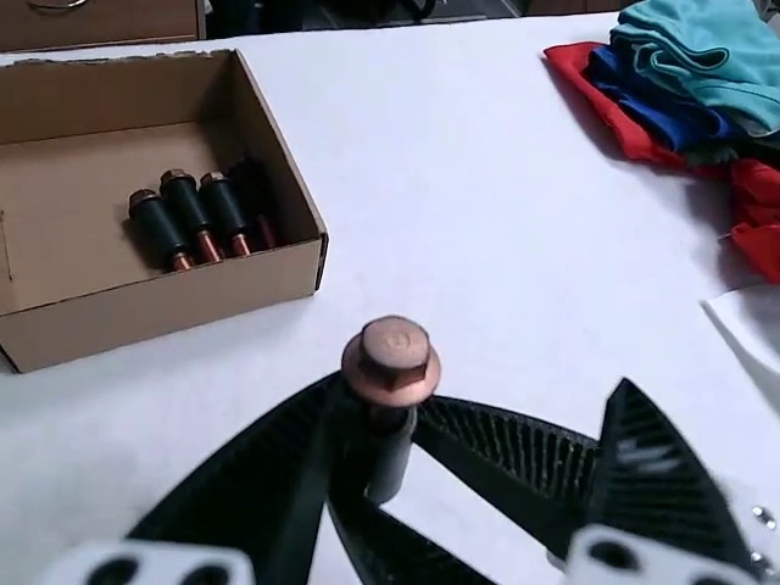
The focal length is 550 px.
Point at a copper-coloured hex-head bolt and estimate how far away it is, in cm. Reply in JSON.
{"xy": [391, 366], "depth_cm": 10.2}
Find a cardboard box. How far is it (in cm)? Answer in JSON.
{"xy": [93, 131], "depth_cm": 34.9}
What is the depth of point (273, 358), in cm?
28.8
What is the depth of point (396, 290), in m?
0.329
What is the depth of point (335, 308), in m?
0.314
